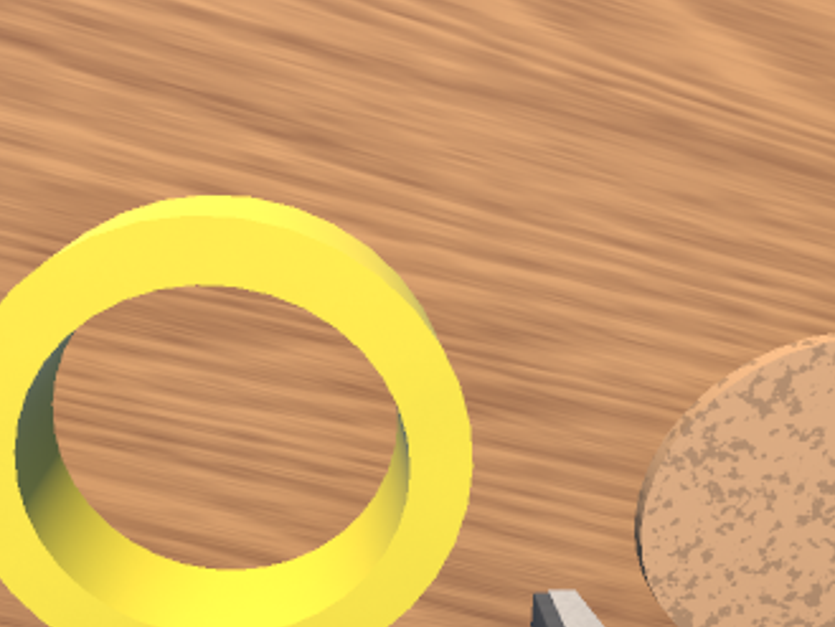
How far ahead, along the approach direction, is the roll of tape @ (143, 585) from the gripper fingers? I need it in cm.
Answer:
5.5
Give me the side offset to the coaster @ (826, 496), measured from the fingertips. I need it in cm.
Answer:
right by 12.3
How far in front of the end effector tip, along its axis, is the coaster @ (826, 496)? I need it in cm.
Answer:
6.6
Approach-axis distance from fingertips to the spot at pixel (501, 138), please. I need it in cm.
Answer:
6.9
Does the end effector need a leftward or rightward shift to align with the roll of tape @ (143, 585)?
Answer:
left
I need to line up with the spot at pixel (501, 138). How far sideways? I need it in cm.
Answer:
right by 4.3
